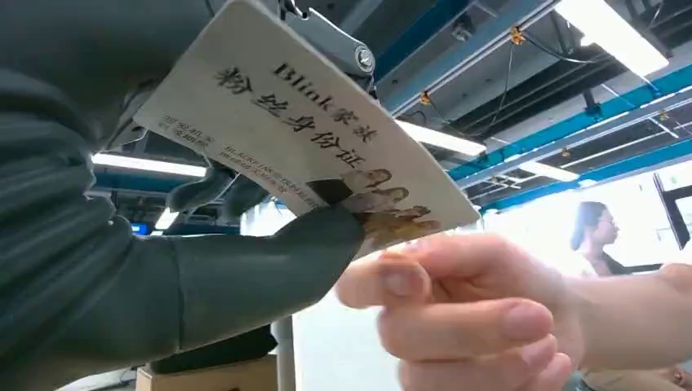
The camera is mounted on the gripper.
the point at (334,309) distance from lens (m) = 0.38
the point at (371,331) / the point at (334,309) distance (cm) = 5
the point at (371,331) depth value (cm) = 39
